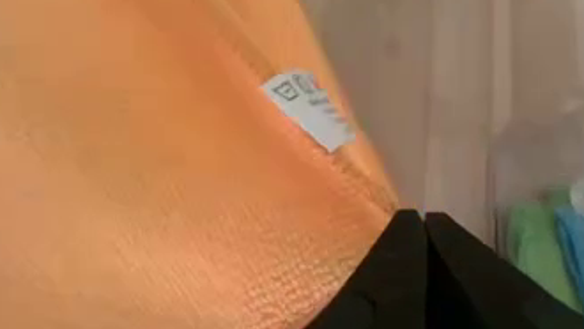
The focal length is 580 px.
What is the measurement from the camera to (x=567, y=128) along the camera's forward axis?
0.251 metres

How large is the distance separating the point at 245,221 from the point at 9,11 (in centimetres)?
7.9

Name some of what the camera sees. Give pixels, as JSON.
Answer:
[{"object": "small white label", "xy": [308, 108]}]

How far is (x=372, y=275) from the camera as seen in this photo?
0.077 metres

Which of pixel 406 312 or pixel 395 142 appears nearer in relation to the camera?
pixel 406 312

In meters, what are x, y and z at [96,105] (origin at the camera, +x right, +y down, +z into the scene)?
(-0.049, -0.015, 0.151)

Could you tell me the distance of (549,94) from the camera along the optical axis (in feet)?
0.823

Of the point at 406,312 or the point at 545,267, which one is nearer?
the point at 406,312

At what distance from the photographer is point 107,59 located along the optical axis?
154 mm

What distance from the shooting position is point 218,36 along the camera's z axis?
0.161 metres

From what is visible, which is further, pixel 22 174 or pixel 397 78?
pixel 397 78

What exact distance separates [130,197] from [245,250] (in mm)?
32

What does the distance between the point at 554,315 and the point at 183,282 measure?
102mm

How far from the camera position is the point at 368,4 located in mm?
210

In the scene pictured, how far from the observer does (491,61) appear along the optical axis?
0.236 meters

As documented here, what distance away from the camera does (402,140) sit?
0.204m

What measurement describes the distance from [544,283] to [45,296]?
0.541 ft

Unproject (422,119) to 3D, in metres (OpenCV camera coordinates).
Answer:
(0.049, -0.017, 0.210)
